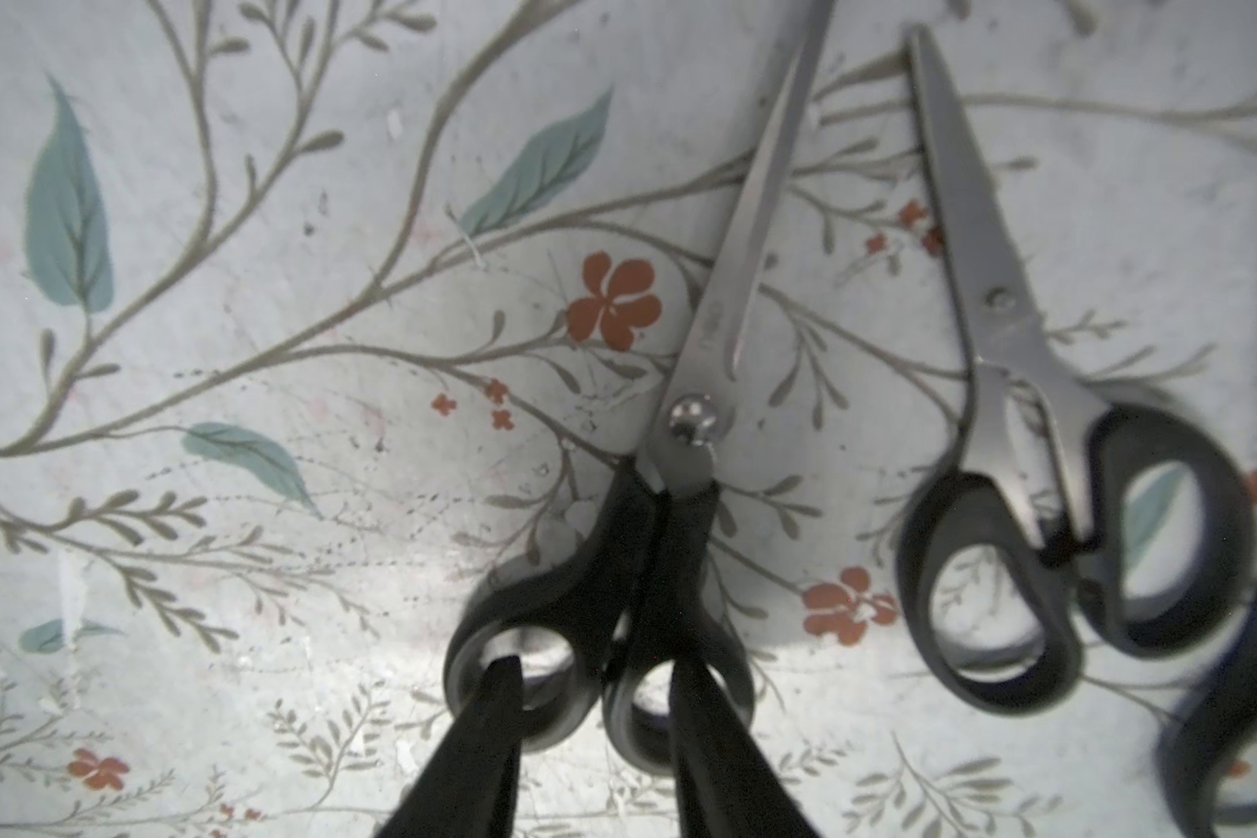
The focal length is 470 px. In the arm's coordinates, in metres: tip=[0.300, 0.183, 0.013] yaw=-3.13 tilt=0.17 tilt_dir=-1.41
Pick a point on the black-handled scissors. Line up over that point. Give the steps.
Black-handled scissors: at (974, 507)
Spot straight below the gripper: (603, 678)
Offset right in the image ≈ 0.066 m
Offset up in the image ≈ 0.037 m
Image right, in the arm's axes = (cos(yaw), sin(yaw)) = (cos(-3.13), sin(-3.13)) = (-1.000, -0.012)
Image up, in the arm's axes = (-sin(yaw), cos(yaw)) = (0.012, -1.000)
Move = offset right * image right + offset up * image up = 0.066 * (-1.000, -0.012) + 0.037 * (0.012, -1.000) = (-0.066, -0.038) m
Target = tip + move = (0.300, 0.183) + (-0.066, -0.038) = (0.234, 0.145) m
Distance to move = sqrt((-0.066)^2 + (-0.038)^2) = 0.076 m
Lined up before moving (within 0.02 m)? 0.076 >= 0.02, so no
